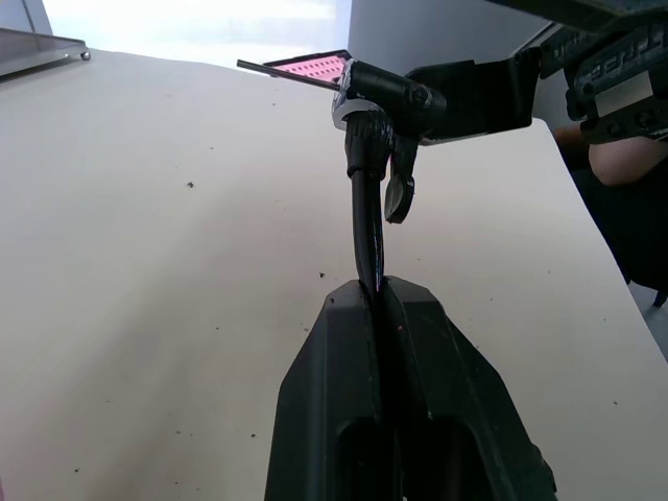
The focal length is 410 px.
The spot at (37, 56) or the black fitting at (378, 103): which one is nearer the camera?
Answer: black fitting at (378, 103)
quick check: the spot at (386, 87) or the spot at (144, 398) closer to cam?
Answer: spot at (386, 87)
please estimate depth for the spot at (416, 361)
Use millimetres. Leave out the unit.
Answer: 64
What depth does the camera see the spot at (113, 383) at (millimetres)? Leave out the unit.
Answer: 160
